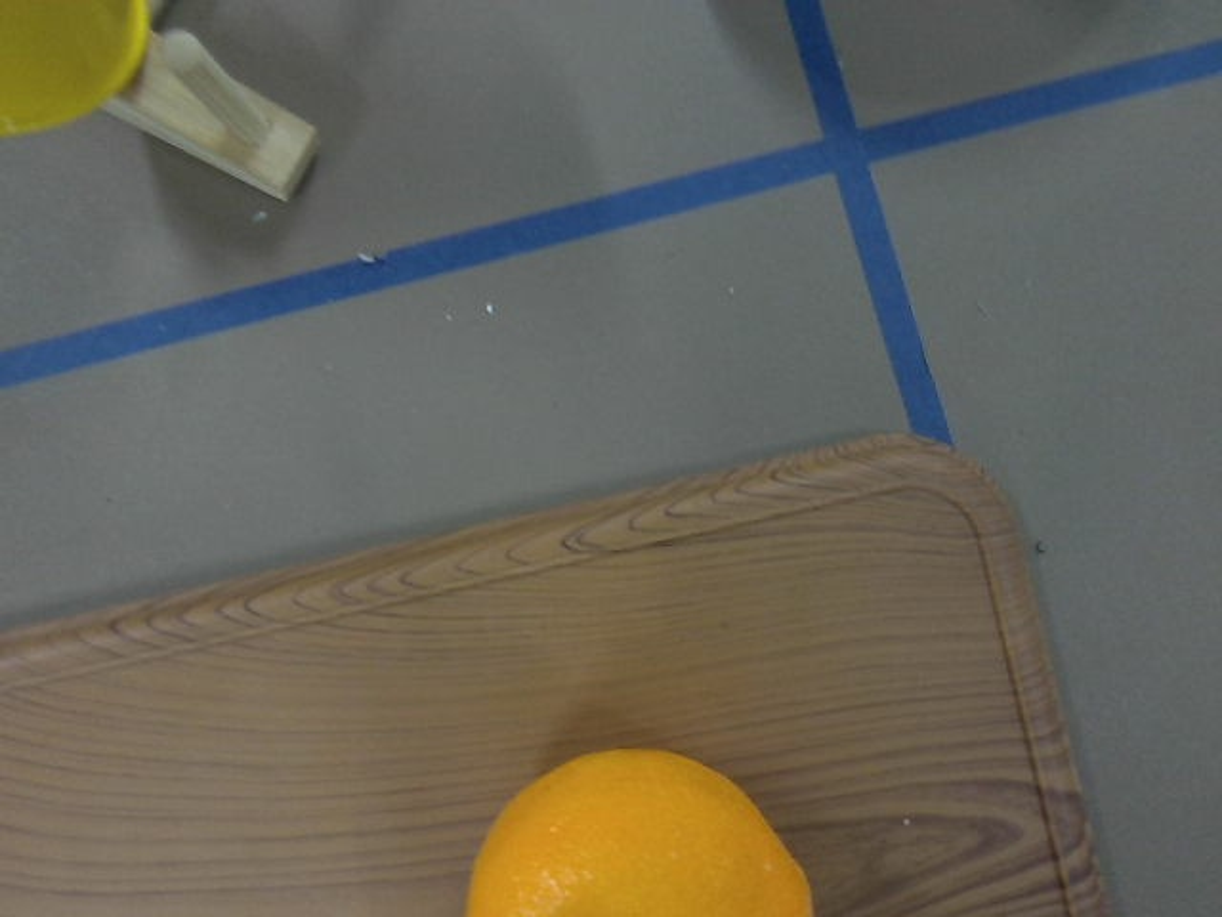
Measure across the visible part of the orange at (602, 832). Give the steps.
True size: about 6.0 cm
Edges: (489, 832), (774, 832)
Size in the image = 774 - 489 = 285 px
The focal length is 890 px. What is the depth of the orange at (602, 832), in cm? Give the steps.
Depth = focal length * true size / size in the image = 890 * 6.0 / 285 = 18.7 cm
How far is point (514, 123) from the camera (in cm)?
24.5
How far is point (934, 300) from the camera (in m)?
0.25
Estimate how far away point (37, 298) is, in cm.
23.7
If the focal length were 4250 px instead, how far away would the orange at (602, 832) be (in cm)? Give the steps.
Depth = focal length * true size / size in the image = 4250 * 6.0 / 285 = 89.5 cm
